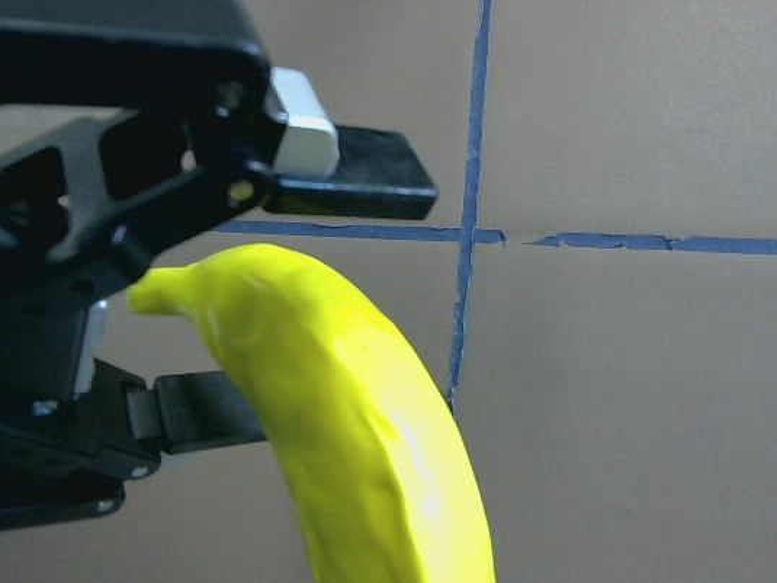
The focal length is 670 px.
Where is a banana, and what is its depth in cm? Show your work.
Location: (362, 438)
Edge pixels: (285, 481), (437, 387)
Span in pixels = √((437 - 285)² + (481 - 387)²) = 179 px
Physical span ≈ 3.7 cm
Depth = focal length · physical span / span in pixels = 670 · 3.7 / 179 = 13.8 cm
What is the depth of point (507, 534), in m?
0.401
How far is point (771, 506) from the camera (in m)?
0.372
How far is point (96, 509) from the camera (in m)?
0.187
